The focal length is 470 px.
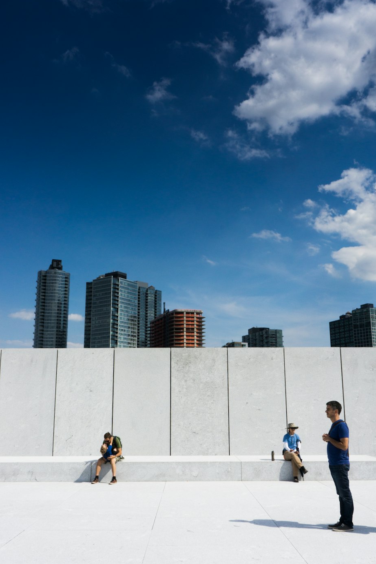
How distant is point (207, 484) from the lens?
968 cm

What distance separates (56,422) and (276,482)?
19.7ft

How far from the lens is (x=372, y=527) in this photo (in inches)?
247

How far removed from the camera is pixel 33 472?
393 inches

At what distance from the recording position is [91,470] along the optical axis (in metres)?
9.99

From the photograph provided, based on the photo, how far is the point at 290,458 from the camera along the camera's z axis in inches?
393

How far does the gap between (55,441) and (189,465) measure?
4.26 meters

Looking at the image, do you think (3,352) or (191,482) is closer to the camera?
(191,482)

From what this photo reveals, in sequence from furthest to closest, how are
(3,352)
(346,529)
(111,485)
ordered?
(3,352), (111,485), (346,529)

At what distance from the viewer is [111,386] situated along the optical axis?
12.6 metres

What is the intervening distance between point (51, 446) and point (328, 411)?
848cm

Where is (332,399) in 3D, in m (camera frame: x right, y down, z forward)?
(3.96, 3.22, 12.76)

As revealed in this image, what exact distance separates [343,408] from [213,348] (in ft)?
12.9

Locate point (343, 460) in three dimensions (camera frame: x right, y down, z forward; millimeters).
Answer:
(2096, 2409, 6283)

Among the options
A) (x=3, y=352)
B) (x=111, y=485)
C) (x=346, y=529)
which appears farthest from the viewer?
(x=3, y=352)

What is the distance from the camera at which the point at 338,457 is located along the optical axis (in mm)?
6290

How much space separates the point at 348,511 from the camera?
20.1 ft

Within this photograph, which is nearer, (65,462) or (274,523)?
(274,523)

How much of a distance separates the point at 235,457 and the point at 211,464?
1315 mm

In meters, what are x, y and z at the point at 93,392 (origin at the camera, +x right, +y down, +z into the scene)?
(-2.57, 2.99, 12.59)

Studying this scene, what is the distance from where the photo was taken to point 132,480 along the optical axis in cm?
999

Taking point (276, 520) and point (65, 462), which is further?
point (65, 462)

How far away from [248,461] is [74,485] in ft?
12.3
